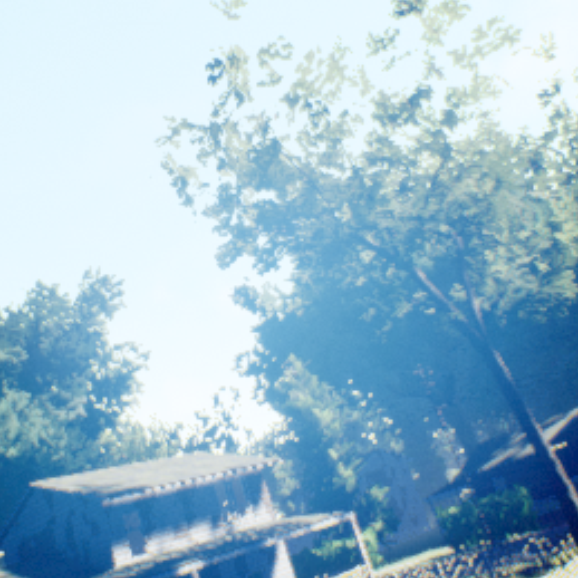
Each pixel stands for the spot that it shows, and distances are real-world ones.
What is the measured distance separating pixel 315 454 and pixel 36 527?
32.1 m

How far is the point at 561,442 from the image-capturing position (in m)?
55.1

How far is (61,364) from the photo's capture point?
2054 inches

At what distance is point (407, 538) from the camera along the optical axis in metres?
83.2

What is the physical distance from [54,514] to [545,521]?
35.0 metres

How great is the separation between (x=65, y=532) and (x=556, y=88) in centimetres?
4134

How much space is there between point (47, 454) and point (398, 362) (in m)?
40.8

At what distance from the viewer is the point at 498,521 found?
49.6 meters

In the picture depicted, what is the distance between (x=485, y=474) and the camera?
207 ft

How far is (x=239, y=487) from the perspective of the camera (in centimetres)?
3848

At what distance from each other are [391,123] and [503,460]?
42192 mm

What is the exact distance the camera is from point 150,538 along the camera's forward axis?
108 ft

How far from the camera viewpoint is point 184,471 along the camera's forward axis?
36.4 meters

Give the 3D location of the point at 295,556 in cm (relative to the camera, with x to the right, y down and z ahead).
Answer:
(10, 2173, 6047)

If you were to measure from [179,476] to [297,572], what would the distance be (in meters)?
29.9

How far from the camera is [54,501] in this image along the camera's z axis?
34.7m

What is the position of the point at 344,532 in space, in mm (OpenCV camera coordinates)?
(4223, 20300, 62528)

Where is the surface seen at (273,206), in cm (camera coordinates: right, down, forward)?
(-84, -355, 3021)
